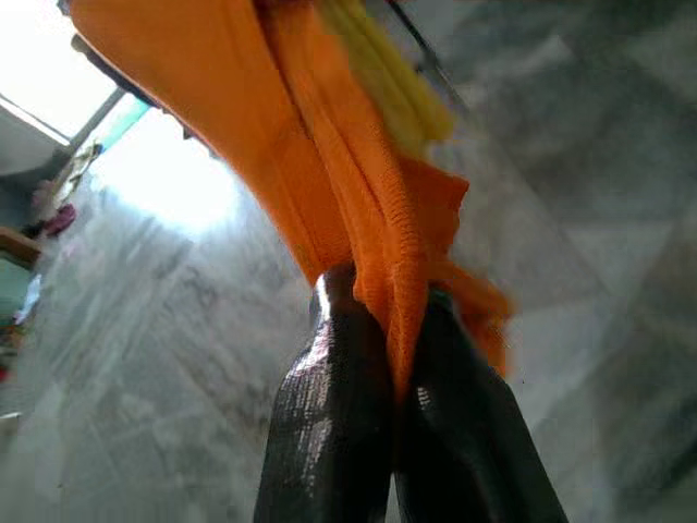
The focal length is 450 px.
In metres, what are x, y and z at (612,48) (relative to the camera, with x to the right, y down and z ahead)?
(0.560, -0.453, 0.937)

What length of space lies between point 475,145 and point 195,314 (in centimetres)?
89.3

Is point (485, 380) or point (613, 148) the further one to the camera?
point (613, 148)

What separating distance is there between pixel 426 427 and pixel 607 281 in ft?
2.747

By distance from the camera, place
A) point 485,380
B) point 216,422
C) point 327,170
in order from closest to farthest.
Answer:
point 485,380 → point 327,170 → point 216,422

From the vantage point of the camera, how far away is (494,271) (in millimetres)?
852

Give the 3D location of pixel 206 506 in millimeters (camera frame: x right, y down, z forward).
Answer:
(-311, 528, 928)

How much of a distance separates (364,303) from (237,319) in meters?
1.150

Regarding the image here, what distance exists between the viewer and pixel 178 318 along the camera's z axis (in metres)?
1.307

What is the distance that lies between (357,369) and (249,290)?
3.842 ft

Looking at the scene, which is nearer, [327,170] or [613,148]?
[327,170]

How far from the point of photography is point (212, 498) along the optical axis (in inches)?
36.56

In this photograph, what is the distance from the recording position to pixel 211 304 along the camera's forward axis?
1255 mm

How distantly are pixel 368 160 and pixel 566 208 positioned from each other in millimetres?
866

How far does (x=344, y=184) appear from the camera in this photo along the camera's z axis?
0.085 metres

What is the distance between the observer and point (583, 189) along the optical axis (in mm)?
845

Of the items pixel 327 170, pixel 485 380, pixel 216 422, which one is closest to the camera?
pixel 485 380

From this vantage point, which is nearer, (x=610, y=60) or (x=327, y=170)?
(x=327, y=170)

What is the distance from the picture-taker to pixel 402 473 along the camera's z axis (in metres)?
0.060

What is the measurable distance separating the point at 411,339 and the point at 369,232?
0.071ft

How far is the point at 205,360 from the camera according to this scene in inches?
45.60

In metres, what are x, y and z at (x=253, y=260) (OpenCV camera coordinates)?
(-0.281, 0.005, 1.248)

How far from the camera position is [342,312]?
6.5 centimetres
